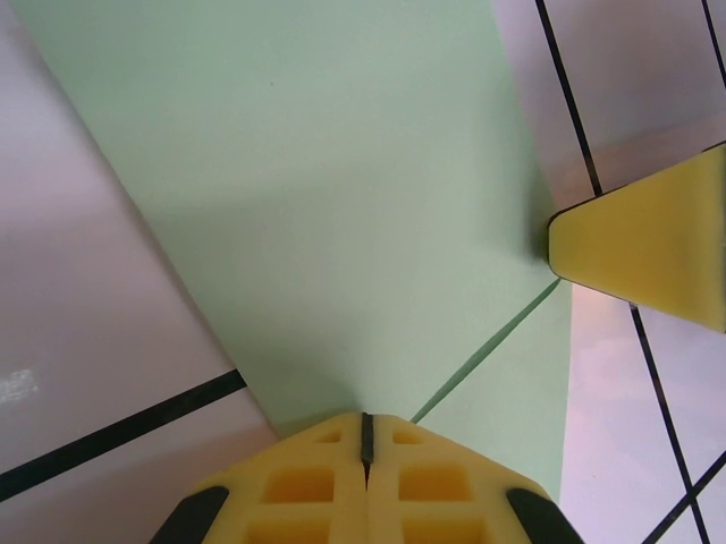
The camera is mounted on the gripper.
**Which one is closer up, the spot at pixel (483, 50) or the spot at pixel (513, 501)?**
The spot at pixel (513, 501).

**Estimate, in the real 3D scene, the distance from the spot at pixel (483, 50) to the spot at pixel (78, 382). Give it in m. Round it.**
Approximately 0.12 metres.

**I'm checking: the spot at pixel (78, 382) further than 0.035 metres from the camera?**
Yes.

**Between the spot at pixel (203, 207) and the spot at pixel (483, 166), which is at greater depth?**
The spot at pixel (483, 166).

